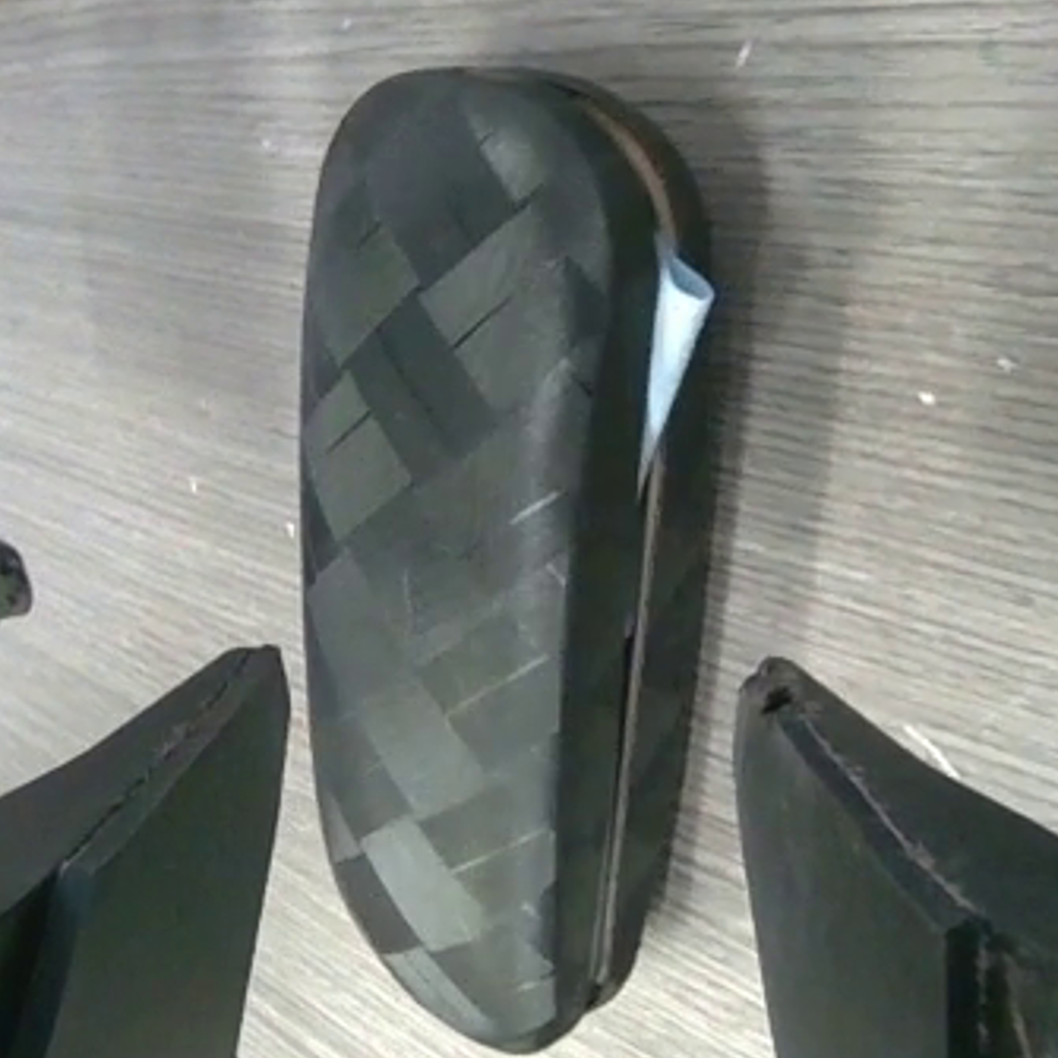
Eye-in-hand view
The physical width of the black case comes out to 6.1 centimeters.
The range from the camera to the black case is 18.5 centimeters.
